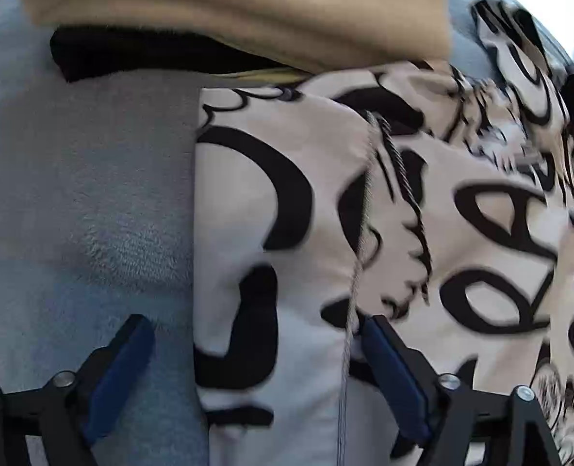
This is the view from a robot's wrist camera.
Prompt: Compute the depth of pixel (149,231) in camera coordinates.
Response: It's about 116 millimeters away.

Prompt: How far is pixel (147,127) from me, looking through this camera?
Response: Pixel (147,127) sits about 132 millimeters away.

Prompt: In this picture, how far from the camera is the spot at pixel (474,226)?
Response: Somewhere near 132 millimeters.

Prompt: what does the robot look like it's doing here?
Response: It seems to be handling or sorting fabric items, with the open gripper over a patterned cloth.

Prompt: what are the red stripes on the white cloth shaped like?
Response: The markings on that cloth are black, not red, and they're irregular curved shapes.

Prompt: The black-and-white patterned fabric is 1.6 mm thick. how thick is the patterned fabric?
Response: 1.6 mm

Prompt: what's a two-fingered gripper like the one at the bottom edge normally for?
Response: It's used to pinch and hold objects so a robot or operator can pick them up and move them.

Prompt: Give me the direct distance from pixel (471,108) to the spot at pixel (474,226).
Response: Somewhere around 87 millimeters.

